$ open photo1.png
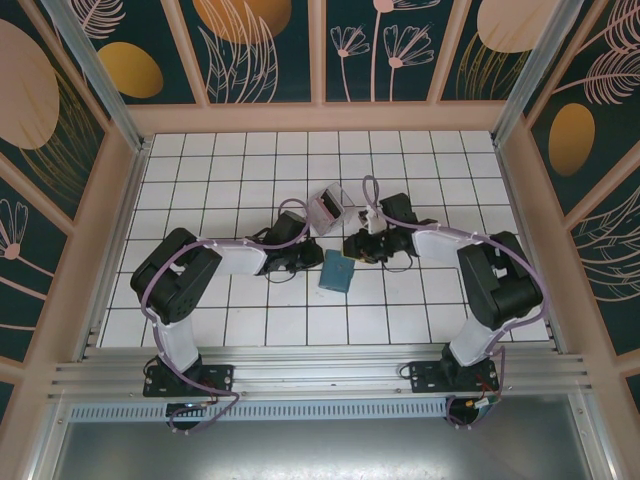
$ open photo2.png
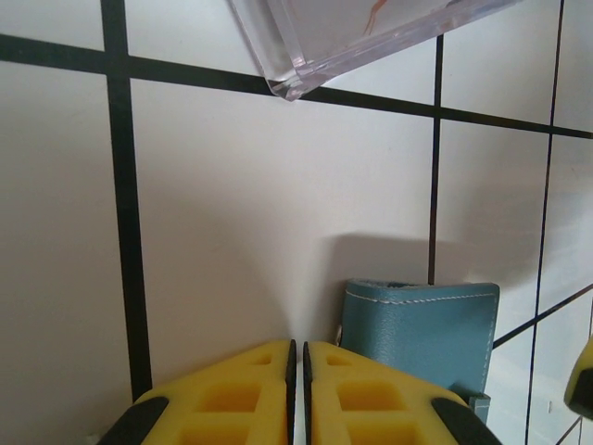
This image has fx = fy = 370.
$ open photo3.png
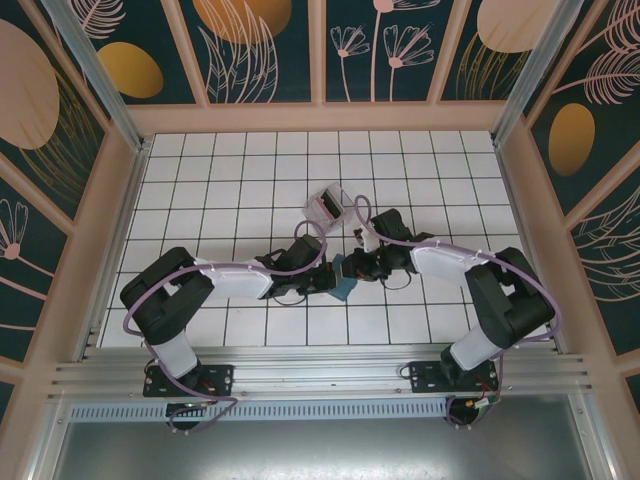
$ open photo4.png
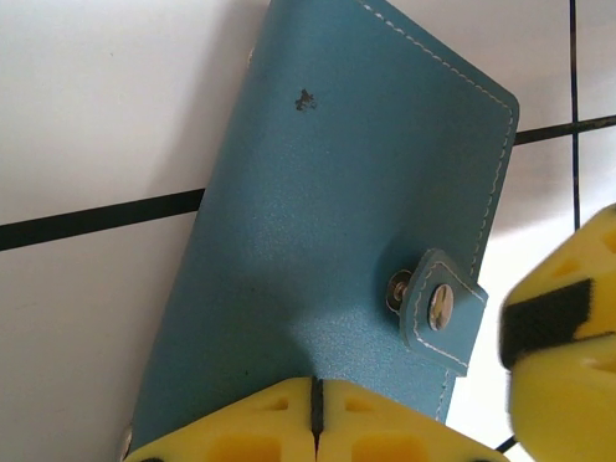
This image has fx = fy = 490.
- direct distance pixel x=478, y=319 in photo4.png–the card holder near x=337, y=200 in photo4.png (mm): 49
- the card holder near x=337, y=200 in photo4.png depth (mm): 91
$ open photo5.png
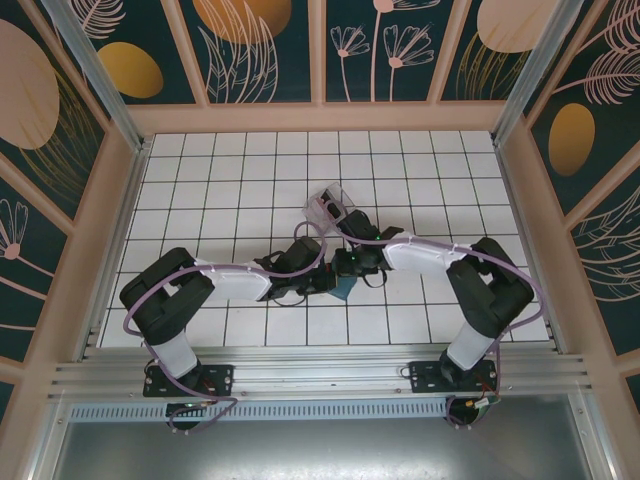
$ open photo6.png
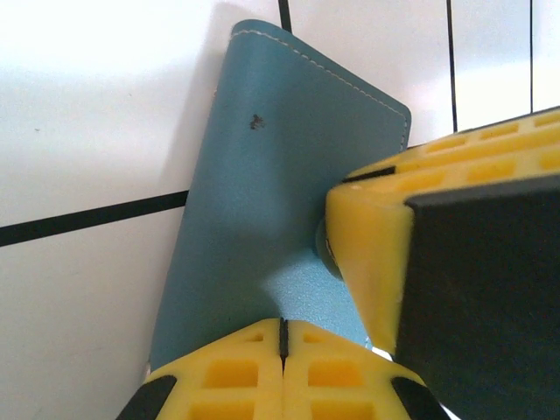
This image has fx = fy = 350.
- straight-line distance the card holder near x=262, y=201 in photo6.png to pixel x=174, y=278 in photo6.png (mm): 28
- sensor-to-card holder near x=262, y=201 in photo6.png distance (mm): 85
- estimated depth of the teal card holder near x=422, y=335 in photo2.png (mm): 102
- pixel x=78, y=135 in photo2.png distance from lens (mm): 63
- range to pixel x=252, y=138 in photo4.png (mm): 83
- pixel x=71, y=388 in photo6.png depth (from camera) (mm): 79
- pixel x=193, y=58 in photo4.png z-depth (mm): 90
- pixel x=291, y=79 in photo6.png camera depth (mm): 86
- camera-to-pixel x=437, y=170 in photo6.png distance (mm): 71
